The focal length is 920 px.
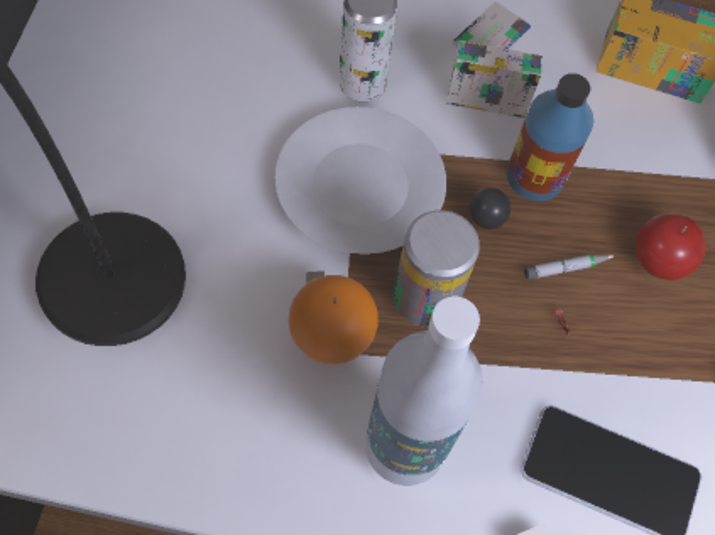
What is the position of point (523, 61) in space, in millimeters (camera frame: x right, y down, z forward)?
(172, -214, 959)

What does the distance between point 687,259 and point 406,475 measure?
1.148ft

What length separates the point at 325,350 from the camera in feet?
2.712

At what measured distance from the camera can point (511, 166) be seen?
0.963 meters

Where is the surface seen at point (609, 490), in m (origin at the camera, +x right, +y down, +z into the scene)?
(0.230, 0.204, 0.833)

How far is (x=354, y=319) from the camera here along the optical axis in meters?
0.823

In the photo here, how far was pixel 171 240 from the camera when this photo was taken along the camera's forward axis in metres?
0.910

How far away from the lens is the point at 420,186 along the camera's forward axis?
0.962m

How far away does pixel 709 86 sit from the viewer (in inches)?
40.00

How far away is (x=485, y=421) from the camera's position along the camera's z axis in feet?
2.835

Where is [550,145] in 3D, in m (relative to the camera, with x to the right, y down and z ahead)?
(0.185, -0.117, 0.884)

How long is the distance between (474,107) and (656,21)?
0.217m

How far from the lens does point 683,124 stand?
1.030m

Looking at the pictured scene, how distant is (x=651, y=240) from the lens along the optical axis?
0.901 metres
